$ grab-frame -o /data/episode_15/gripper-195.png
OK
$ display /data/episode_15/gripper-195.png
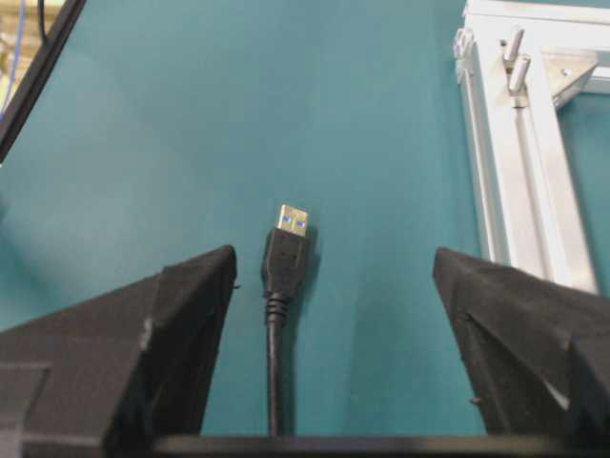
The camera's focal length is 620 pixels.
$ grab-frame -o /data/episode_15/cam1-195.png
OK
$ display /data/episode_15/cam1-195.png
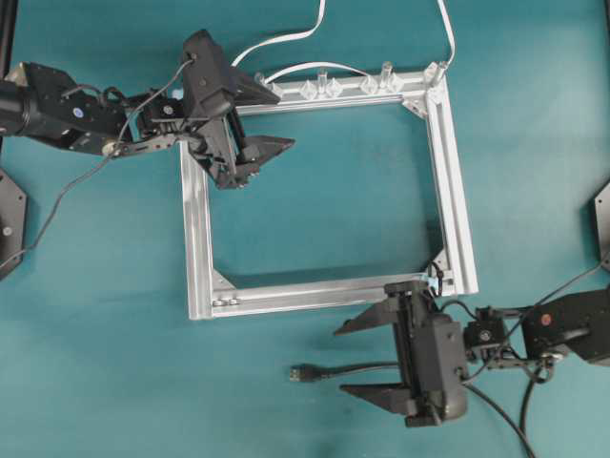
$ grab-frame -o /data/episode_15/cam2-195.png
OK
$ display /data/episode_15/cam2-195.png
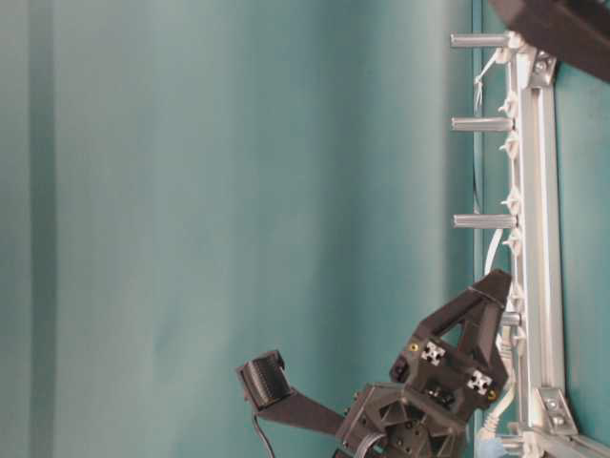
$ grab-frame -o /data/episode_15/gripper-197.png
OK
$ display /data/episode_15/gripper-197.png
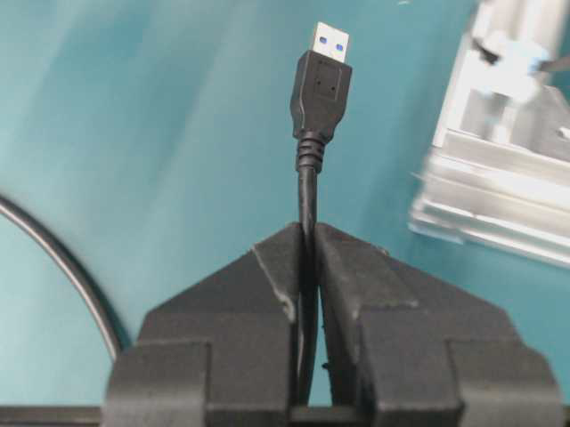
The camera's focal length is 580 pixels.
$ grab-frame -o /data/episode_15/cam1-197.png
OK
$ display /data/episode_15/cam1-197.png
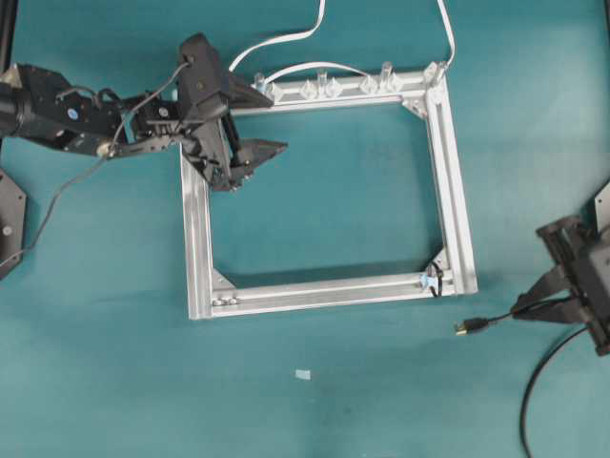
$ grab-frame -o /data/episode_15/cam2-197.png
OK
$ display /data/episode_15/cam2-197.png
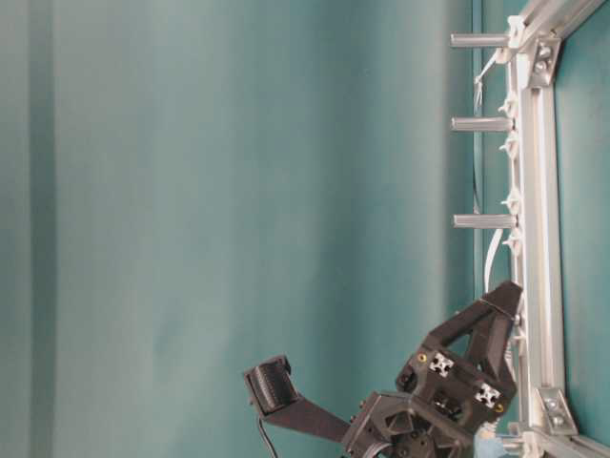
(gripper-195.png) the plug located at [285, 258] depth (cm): 23
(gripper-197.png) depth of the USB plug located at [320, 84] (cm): 16
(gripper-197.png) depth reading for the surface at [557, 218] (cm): 20
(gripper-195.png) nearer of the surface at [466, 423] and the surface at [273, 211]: surface at [466, 423]
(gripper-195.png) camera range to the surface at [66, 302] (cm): 22
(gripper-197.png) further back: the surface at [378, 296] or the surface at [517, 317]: surface at [517, 317]
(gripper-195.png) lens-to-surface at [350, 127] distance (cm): 27
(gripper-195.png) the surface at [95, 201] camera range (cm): 24
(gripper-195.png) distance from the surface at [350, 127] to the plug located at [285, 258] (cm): 7
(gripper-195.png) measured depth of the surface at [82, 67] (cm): 28
